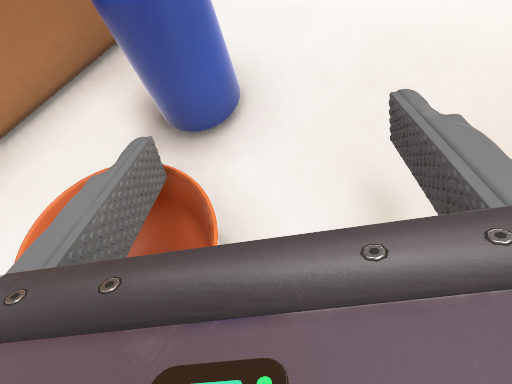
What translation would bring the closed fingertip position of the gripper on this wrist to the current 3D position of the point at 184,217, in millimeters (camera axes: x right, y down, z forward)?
(-47, 40, 35)

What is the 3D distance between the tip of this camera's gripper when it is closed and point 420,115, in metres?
0.069

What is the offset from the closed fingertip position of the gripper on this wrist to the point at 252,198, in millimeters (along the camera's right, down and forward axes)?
(-9, 30, 53)

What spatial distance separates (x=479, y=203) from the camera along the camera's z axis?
9.3 centimetres

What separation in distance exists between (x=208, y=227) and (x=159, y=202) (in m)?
0.042

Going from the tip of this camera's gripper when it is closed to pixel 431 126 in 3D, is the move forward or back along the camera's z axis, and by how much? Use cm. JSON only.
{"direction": "back", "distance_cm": 5.3}

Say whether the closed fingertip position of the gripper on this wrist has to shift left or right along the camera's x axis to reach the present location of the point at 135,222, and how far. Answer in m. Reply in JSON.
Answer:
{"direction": "left", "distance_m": 0.055}

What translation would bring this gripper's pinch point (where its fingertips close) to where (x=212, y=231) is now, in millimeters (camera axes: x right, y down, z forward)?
(-26, 44, -9)

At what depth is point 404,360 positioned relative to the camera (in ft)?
0.160

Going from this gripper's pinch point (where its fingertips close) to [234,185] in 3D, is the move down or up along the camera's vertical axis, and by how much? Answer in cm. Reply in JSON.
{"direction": "down", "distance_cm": 2.2}

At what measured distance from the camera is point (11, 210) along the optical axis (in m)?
0.272

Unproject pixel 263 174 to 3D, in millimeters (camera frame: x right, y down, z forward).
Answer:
(5, -11, 244)

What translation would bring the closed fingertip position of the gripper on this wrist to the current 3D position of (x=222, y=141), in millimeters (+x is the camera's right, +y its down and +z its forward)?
(-30, -9, 79)

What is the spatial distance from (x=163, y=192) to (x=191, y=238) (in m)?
0.030

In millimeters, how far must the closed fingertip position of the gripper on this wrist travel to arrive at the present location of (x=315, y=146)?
70

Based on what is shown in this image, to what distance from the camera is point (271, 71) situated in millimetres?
286

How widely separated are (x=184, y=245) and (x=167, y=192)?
0.032 m

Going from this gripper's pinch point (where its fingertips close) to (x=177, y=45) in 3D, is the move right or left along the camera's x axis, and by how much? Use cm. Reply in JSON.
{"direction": "left", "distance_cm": 4.9}

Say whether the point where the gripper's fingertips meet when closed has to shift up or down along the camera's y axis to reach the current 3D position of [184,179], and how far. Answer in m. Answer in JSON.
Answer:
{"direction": "down", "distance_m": 0.019}

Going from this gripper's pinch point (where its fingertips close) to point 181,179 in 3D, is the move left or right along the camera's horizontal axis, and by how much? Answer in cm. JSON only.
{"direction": "left", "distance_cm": 4.5}
